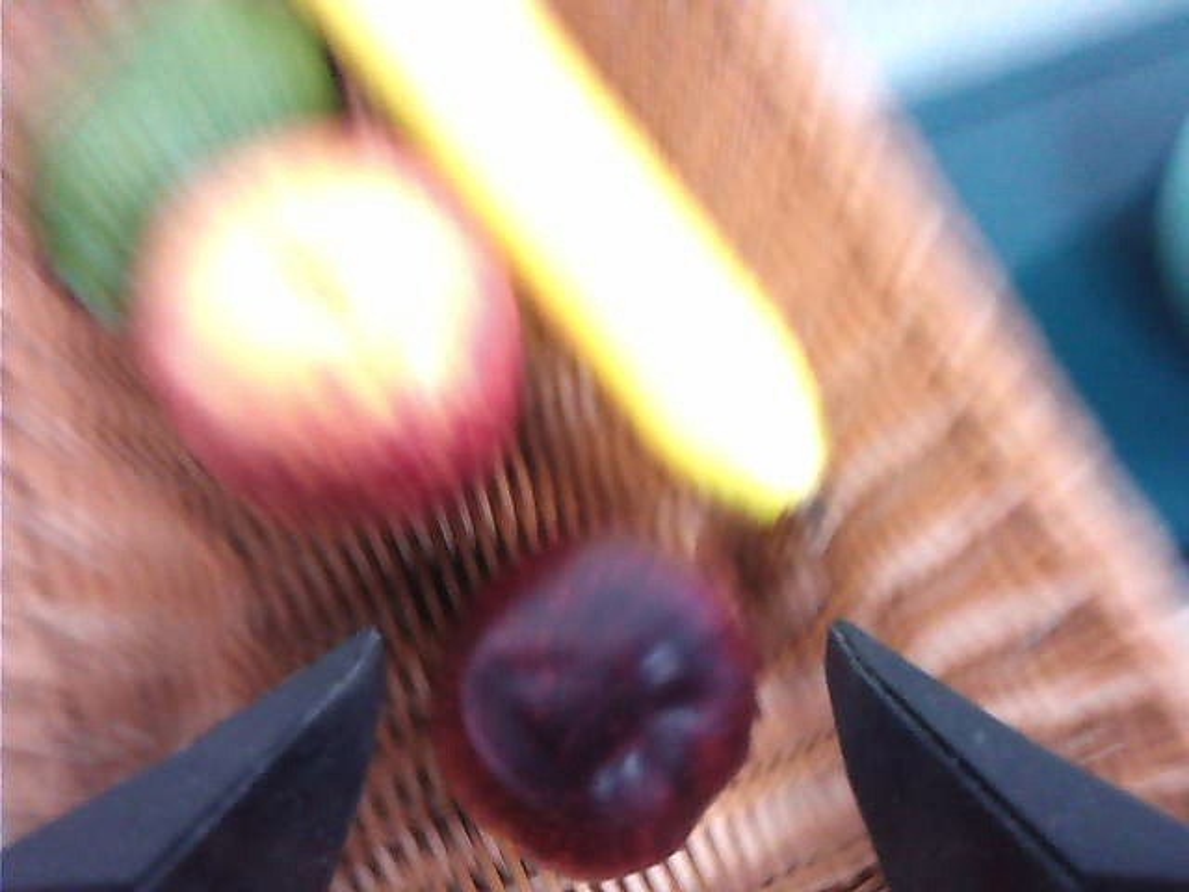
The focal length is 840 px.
Depth reading at the banana? (in inches) Reply in plain English.
Answer: Depth: 7.4 inches.
Compute the depth of the plum in camera coordinates. (in inches) Reply in plain English.
Answer: The plum sits about 5.4 inches away.
What's the minimum gripper opening that fits around the plum? (in inches) Reply in plain English.
Answer: Roughly 2.0 inches.
